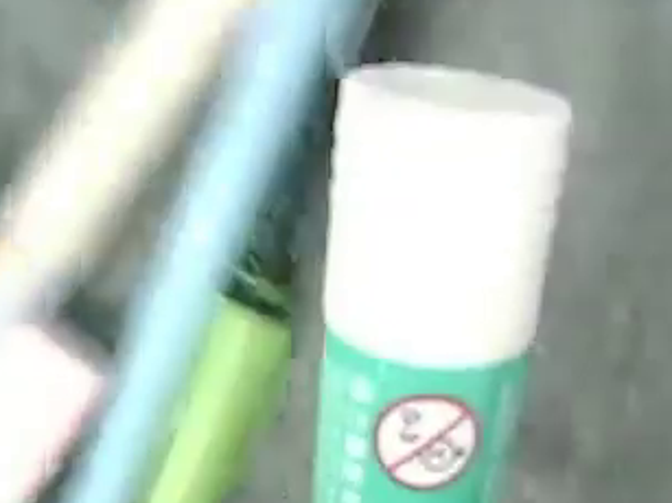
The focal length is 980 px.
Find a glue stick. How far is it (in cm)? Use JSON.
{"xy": [447, 154], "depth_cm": 8.6}
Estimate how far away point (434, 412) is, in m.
0.10
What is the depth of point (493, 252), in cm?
9.1
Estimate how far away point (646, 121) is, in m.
0.17
